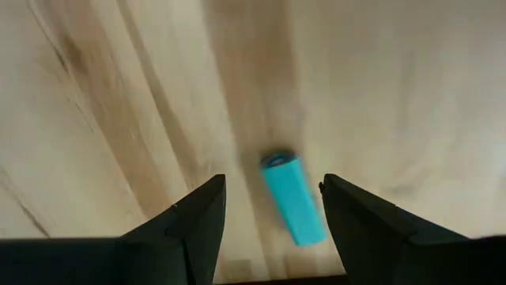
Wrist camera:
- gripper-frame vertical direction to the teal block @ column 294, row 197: down
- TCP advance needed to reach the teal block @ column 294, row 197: 4.6 centimeters
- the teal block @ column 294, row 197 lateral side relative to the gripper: right
